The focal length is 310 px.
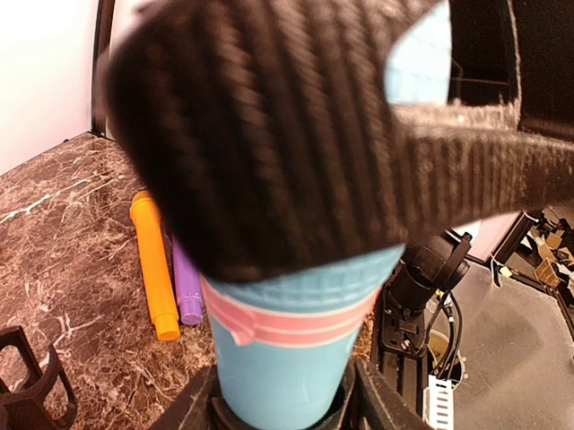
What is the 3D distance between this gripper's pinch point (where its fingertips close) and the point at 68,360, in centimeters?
28.4

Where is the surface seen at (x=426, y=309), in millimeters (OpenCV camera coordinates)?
(223, 141, 417)

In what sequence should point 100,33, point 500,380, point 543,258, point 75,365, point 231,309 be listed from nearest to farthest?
1. point 231,309
2. point 75,365
3. point 500,380
4. point 100,33
5. point 543,258

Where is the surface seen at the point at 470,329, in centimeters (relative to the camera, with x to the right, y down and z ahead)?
(31.3, 18.5, 41.4)

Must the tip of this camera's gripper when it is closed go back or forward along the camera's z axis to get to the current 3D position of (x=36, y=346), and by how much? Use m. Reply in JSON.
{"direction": "forward", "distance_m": 0.146}

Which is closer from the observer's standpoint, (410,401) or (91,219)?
(410,401)

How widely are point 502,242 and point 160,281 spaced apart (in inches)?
25.96

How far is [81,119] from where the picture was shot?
24.72 inches

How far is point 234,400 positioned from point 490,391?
1.479 feet

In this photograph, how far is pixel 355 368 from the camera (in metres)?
0.09

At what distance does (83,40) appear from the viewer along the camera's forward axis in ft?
1.71

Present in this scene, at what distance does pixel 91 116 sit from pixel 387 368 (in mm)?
827

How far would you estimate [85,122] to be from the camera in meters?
0.65

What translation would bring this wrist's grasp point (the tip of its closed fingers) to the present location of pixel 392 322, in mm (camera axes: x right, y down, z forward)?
(155, 93, 301)

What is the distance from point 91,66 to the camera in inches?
22.92

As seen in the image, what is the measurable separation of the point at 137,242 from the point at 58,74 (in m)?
0.45

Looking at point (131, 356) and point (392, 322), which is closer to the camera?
point (131, 356)

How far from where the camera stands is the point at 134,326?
0.30 metres

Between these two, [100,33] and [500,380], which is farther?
[100,33]

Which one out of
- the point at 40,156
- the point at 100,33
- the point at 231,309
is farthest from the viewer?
the point at 100,33

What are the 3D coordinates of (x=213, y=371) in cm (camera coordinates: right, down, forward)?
(-2.0, 4.7, 8.5)

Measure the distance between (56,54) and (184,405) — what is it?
714 millimetres

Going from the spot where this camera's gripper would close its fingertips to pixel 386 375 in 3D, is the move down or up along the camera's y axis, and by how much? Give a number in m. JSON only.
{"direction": "down", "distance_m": 0.141}

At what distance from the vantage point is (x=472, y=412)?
28.9 centimetres

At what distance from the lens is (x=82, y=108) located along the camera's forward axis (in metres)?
0.61

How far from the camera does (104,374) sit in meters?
0.25

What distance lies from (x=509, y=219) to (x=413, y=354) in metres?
0.40
